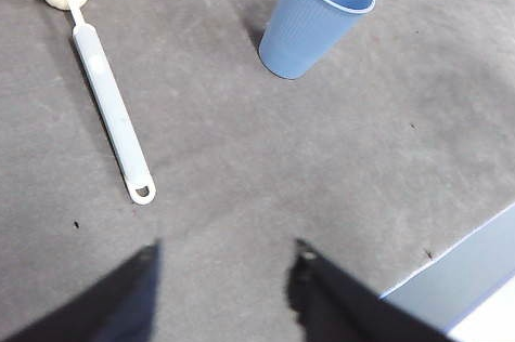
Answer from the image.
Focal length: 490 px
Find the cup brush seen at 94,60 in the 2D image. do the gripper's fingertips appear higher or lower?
lower
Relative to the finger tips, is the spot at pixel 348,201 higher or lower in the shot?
higher
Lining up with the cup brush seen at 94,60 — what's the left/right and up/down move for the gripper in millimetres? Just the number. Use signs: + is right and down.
(-110, -5)
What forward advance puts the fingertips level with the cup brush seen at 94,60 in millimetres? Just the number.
303
